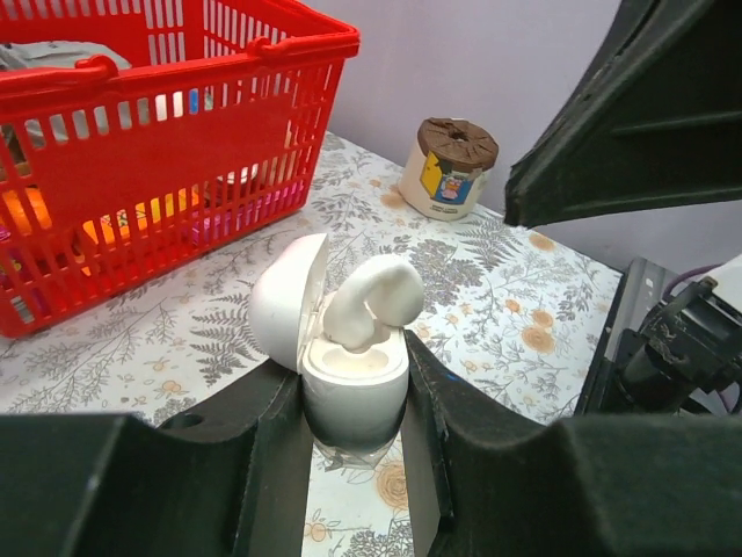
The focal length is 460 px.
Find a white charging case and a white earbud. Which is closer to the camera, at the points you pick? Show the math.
White charging case: pixel (354, 395), depth ≈ 9.3 cm
White earbud: pixel (385, 284), depth ≈ 11.5 cm
Depths: 9.3 < 11.5
Closer: white charging case
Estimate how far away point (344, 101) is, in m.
0.844
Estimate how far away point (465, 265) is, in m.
0.624
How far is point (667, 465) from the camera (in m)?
0.032
